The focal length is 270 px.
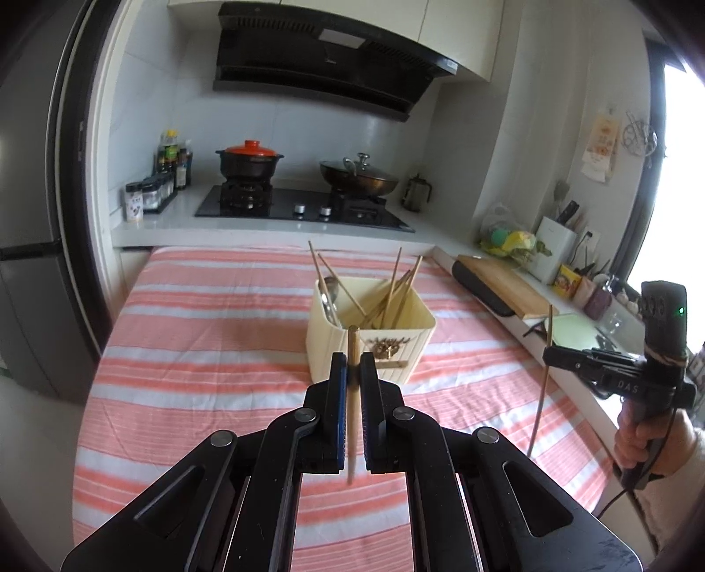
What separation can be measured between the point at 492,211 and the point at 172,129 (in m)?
1.432

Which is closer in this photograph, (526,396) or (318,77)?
(526,396)

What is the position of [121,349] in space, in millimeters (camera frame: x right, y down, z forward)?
(-374, 95, 320)

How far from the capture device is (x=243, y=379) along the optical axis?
36.0cm

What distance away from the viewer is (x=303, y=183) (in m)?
1.210

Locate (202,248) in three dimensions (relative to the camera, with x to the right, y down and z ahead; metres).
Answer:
(-0.394, -0.115, 0.646)

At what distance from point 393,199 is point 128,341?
4.408ft

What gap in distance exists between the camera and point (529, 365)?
1.723 ft

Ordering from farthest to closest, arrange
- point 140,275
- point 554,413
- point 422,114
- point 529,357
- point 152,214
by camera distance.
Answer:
point 422,114 > point 152,214 > point 529,357 > point 140,275 > point 554,413

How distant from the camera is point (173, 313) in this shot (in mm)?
426

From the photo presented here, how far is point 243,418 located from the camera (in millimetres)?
309

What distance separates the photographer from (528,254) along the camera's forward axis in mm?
905

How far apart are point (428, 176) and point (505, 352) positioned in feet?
3.353

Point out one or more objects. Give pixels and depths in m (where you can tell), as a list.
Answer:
- gas hob (304, 209): 0.852 m
- black range hood (326, 57): 0.764 m
- bright window (679, 175)

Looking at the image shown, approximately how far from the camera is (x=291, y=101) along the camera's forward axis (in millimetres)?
976

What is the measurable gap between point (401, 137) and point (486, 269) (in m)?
0.867

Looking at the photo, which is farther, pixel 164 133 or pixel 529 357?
pixel 164 133

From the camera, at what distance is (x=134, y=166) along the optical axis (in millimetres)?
601
